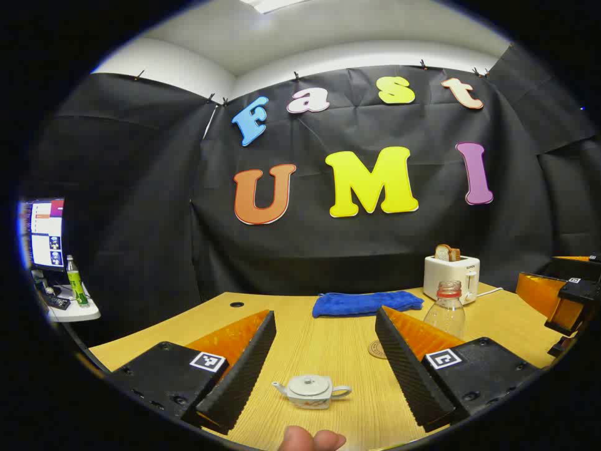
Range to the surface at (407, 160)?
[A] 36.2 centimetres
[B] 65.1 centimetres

[B]

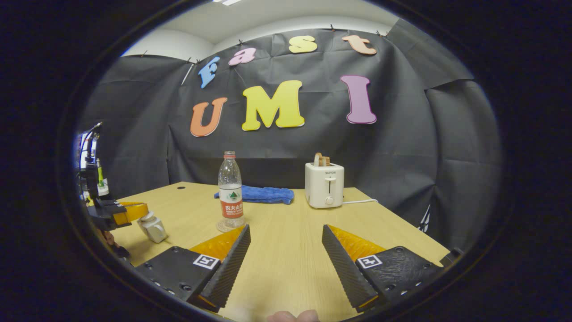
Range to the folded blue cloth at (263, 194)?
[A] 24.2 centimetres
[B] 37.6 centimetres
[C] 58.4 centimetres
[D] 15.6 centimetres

[C]

